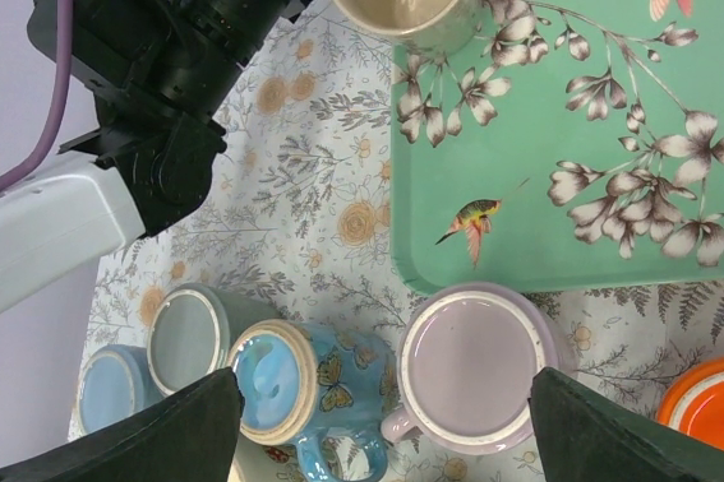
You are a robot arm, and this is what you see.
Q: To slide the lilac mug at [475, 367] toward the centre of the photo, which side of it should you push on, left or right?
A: Right.
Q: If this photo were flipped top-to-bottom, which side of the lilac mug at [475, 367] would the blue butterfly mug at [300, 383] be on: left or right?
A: Left.
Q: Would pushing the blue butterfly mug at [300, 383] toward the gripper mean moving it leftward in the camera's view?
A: No.
